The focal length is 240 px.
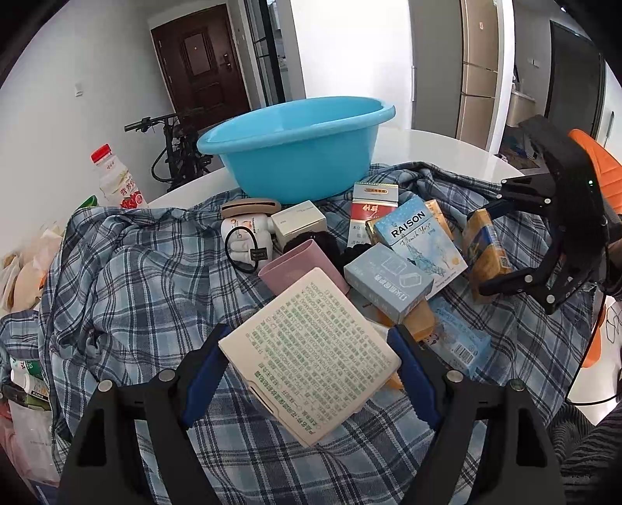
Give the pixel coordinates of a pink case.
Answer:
[303,267]

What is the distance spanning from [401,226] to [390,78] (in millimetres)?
1852

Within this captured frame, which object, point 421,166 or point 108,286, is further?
point 421,166

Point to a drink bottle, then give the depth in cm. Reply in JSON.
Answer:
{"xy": [117, 182], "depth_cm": 29.7}

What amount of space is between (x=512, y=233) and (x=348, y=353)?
0.34 metres

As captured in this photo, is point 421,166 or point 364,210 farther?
point 421,166

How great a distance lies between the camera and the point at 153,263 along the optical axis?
24.5cm

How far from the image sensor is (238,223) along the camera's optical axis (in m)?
0.28

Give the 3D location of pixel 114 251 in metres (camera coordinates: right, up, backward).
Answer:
(-0.284, 0.017, -0.261)

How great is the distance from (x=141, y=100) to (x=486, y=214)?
2.60m

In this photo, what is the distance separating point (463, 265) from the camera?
0.19 meters

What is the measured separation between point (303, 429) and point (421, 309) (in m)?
0.14

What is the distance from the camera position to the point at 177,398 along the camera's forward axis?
0.202 feet

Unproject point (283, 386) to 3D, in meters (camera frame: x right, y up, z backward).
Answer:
(-0.010, -0.048, -0.084)

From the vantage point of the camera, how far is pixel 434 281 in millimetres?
197

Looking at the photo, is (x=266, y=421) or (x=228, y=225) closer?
(x=266, y=421)

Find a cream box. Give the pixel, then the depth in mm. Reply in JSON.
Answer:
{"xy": [311, 350], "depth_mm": 90}

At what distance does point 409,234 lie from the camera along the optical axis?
0.21 metres

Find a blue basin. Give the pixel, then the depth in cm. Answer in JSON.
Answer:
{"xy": [296, 162], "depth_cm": 25.9}

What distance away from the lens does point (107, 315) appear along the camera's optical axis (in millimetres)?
203

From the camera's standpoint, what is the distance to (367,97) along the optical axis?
1.116 ft

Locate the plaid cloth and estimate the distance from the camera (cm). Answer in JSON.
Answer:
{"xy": [136, 280], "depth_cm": 22.5}
